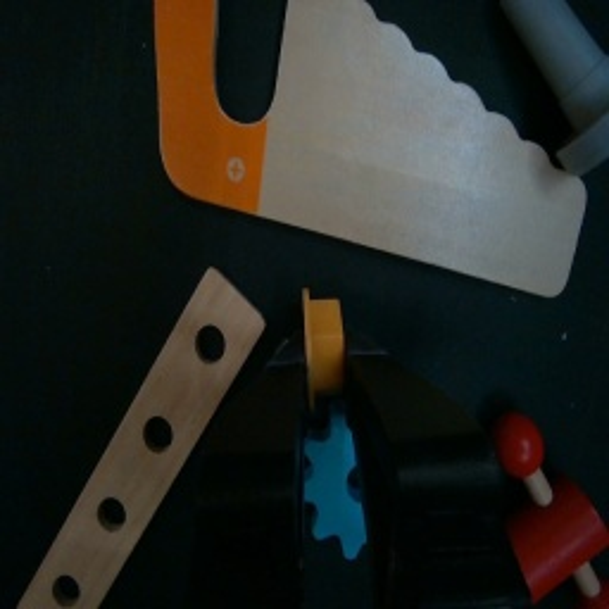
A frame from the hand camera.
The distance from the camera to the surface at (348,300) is 14 centimeters.
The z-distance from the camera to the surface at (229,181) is 13 centimeters.
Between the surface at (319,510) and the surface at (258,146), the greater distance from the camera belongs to the surface at (319,510).
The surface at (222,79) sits 13 centimeters from the camera.
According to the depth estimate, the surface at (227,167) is 13 centimeters from the camera.
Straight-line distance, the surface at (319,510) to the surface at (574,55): 15 centimeters.
